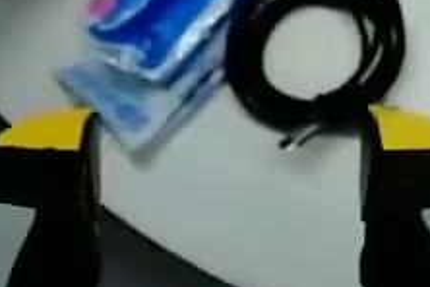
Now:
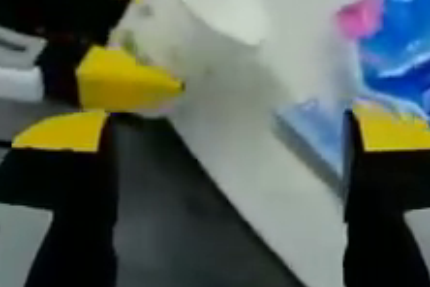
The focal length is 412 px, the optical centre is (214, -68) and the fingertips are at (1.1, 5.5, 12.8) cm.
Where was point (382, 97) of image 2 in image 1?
[113, 47]
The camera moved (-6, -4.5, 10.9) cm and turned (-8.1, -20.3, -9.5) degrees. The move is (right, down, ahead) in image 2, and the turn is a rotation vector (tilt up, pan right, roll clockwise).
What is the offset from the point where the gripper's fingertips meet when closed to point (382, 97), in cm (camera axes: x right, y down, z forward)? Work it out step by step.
In image 1: (113, 47)
Lens distortion: too large to triangulate
Estimated depth ≈ 16.5 cm
Right of the camera ≈ 7.6 cm
Down from the camera ≈ 7.5 cm
Offset = (right, down, depth) - fingertips = (7.6, 7.5, 16.5) - (1.1, 5.5, 12.8) = (6.5, 2.0, 3.7) cm
Would closing now pinch that exact spot? no
